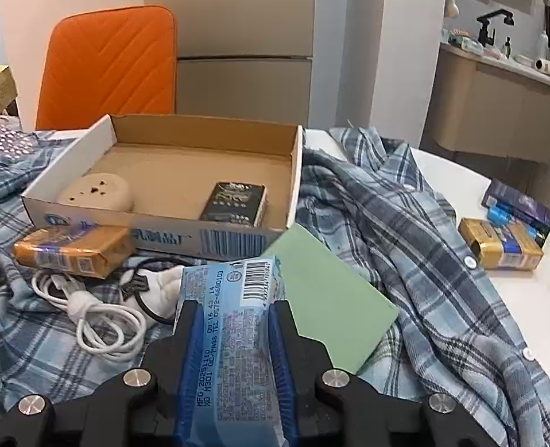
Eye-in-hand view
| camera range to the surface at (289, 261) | 23.2 cm |
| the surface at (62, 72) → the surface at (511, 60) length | 182.6 cm |
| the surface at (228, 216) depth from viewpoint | 28.2 cm |
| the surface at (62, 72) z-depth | 62.8 cm |
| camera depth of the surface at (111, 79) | 62.2 cm |
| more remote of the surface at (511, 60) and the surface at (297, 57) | the surface at (511, 60) |
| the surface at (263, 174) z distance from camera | 37.5 cm |
